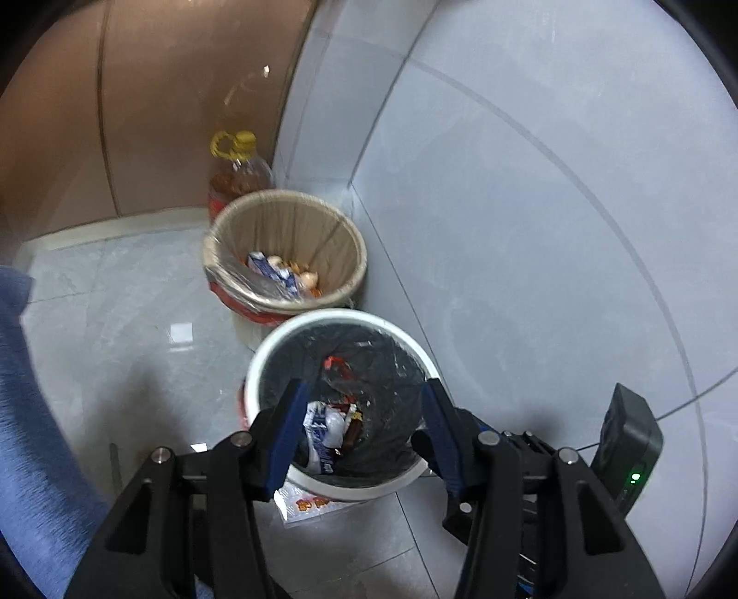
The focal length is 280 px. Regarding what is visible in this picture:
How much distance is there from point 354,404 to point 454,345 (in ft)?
0.70

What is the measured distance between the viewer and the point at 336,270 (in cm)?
58.8

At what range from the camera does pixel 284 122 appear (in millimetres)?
518

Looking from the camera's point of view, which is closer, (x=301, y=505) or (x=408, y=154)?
(x=408, y=154)

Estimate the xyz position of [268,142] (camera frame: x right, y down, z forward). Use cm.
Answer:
(-23.8, -41.5, 58.2)

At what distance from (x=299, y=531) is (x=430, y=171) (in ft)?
2.23

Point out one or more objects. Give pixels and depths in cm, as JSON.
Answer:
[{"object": "white bin", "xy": [295, 332], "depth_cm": 36.3}]

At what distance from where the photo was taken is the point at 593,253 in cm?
18.8

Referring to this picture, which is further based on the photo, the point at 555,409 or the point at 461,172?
the point at 461,172

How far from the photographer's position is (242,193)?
559 millimetres

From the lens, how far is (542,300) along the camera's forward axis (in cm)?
24.6

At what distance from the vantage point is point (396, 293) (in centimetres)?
48.5

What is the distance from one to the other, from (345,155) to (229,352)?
0.50 metres

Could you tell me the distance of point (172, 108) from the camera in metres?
0.39

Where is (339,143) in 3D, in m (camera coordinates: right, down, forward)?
(-0.049, -0.326, 0.485)

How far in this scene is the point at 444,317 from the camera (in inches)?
15.17

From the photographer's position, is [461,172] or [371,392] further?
[371,392]

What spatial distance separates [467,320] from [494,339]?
0.154 ft
